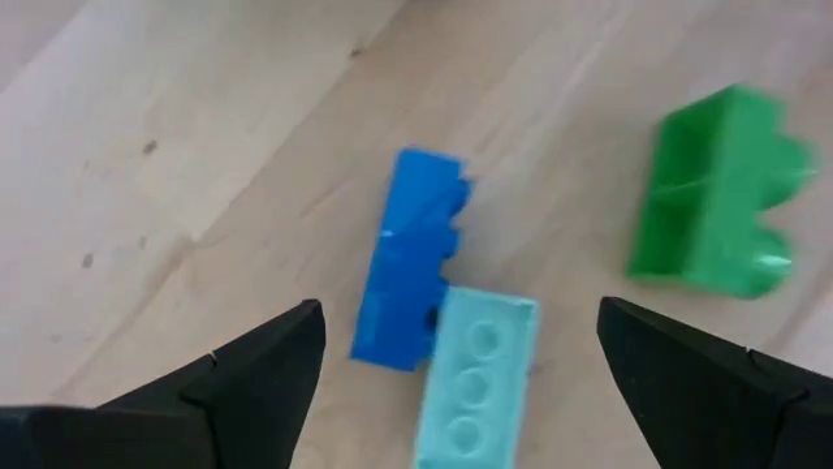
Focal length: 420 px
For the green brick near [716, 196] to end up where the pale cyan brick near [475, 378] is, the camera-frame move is 0.071 m left, 0.060 m down and 0.017 m forward.
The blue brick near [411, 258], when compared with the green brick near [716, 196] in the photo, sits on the left.
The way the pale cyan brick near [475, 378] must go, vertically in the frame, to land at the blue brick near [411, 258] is up.
